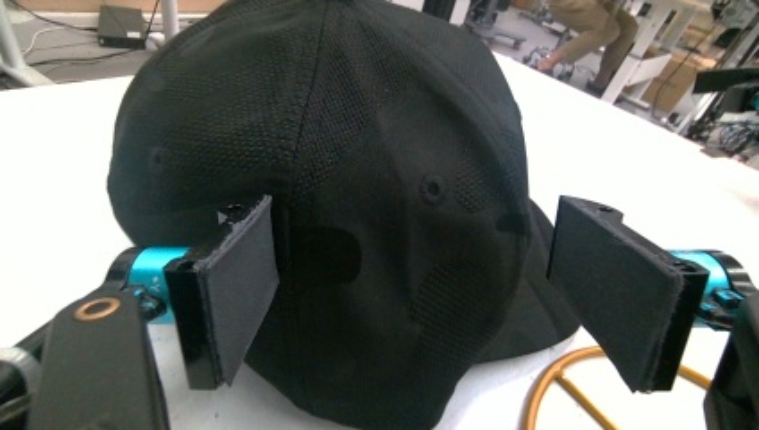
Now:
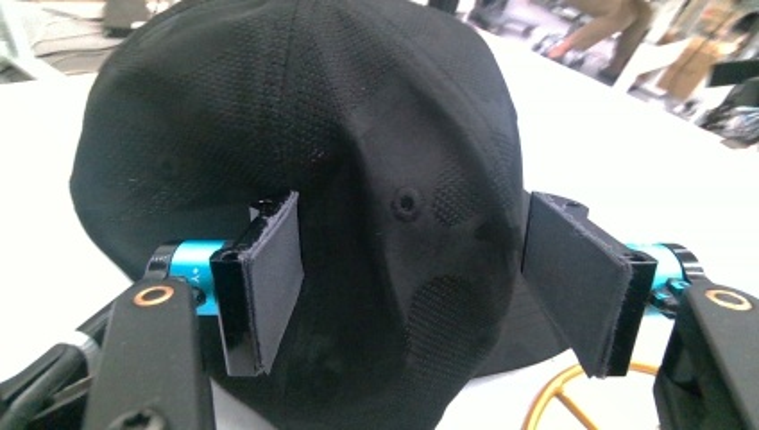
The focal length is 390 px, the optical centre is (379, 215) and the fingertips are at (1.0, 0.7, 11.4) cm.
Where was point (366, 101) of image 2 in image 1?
[388, 101]
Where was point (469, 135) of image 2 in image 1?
[483, 130]
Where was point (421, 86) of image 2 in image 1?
[438, 88]
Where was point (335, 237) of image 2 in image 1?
[359, 222]
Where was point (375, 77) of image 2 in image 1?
[396, 81]
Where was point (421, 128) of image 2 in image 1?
[439, 124]
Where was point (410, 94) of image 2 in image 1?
[428, 95]
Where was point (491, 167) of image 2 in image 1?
[503, 159]
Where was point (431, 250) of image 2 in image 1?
[452, 234]
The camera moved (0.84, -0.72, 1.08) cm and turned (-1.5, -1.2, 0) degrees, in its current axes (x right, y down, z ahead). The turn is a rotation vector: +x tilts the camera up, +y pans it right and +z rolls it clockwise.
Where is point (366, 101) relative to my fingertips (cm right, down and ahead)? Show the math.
In image 1: (388, 101)
Lens distortion: small
Without the rotation = (388, 101) rotated by (1.5, 1.2, 0) degrees = (396, 90)
Disparity in x = 396 - 366 = 30 px
Pixels from centre = 396 - 379 = 17 px
Depth = (focal length * move right - pixels from centre * move ahead) / disparity = (390 * 0.84 - 17 * 1.08) / 30 = (327.6 - 18.36) / 30 = 309.24 / 30 = 10.3 cm
Right of the camera = (x - centre x) * depth / focal length = (366 - 379) * 10.3 / 390 = -0.3 cm
Down from the camera = (y - centre y) * depth / focal length = (101 - 215) * 10.3 / 390 = -3.0 cm
From the fingertips = (right, down, depth) - fingertips = (-0.3, -3.0, 10.3) - (1.0, 0.7, 11.4) = (-1.3, -3.7, -1.1) cm
Between the fingers? no
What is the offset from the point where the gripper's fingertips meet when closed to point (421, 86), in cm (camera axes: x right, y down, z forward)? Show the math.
In image 1: (438, 88)
Lens distortion: small
Without the rotation = (438, 88) rotated by (1.5, 1.2, 0) degrees = (447, 76)
Disparity in x = 447 - 421 = 26 px
Pixels from centre = 447 - 379 = 68 px
Depth = (focal length * move right - pixels from centre * move ahead) / disparity = (390 * 0.84 - 68 * 1.08) / 26 = (327.6 - 73.44) / 26 = 254.16 / 26 = 9.8 cm
Right of the camera = (x - centre x) * depth / focal length = (421 - 379) * 9.8 / 390 = 1.1 cm
Down from the camera = (y - centre y) * depth / focal length = (86 - 215) * 9.8 / 390 = -3.2 cm
From the fingertips = (right, down, depth) - fingertips = (1.1, -3.2, 9.8) - (1.0, 0.7, 11.4) = (0.1, -3.9, -1.6) cm
Between the fingers? no
